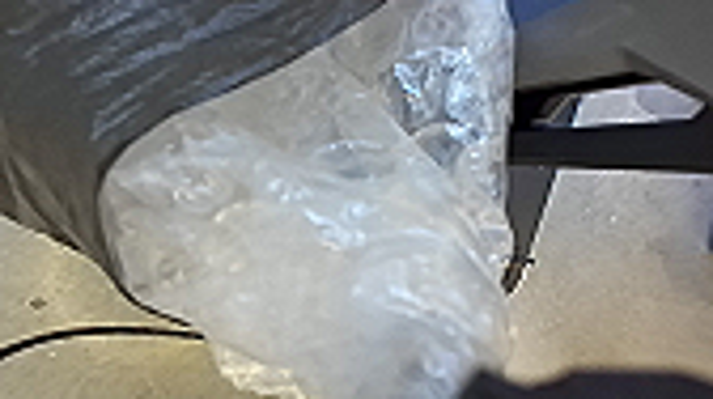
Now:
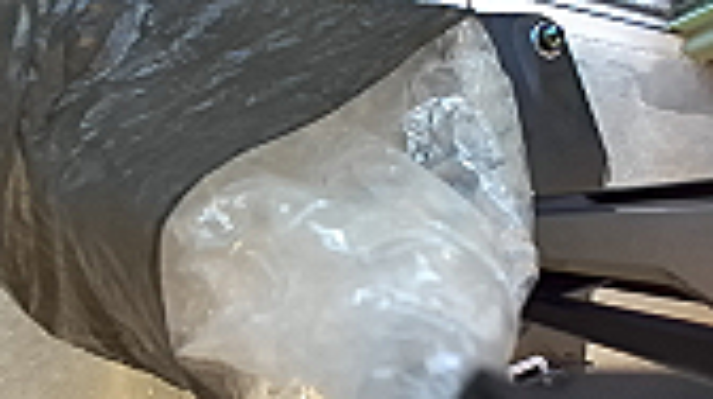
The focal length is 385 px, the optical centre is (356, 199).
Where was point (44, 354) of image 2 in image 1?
out of view
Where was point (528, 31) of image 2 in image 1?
out of view
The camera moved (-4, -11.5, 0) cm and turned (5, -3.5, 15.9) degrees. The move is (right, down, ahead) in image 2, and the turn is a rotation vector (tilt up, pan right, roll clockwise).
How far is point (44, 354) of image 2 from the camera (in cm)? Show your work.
Same point in image 1: out of view, so can't triangulate
Depth by eye ≈ 59.8 cm
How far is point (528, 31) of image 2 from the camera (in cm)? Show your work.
Same point in image 1: out of view, so can't triangulate
Depth by eye ≈ 56.8 cm
